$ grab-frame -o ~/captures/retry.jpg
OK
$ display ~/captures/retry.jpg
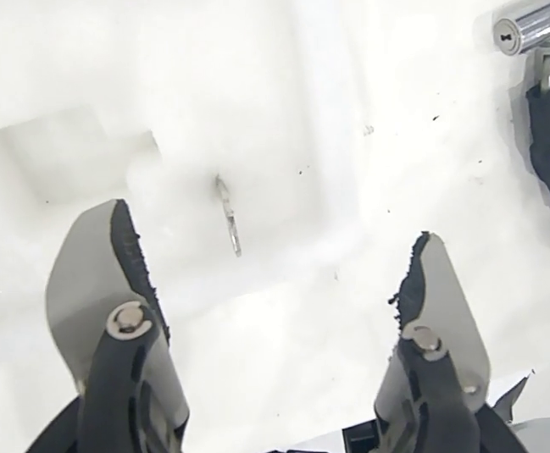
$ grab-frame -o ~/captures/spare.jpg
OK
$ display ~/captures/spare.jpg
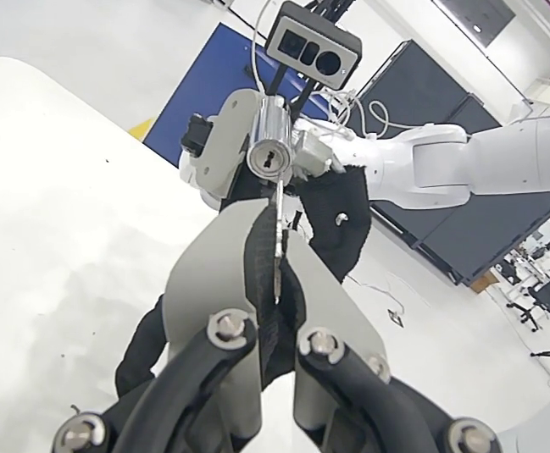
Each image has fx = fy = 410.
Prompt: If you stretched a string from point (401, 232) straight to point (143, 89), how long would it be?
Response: about 126 inches

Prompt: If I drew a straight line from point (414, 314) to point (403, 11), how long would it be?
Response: about 185 inches

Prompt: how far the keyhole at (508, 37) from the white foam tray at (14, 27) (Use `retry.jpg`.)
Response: about 8 inches

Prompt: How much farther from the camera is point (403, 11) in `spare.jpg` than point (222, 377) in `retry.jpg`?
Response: 218 inches

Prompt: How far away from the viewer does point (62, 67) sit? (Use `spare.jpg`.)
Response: about 91 inches

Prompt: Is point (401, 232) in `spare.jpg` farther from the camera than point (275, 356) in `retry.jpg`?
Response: yep

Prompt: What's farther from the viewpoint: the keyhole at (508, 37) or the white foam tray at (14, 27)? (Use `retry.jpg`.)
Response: the keyhole

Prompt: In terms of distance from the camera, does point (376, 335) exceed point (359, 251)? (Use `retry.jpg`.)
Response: yep

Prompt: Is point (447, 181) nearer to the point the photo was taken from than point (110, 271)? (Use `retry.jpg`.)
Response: nope

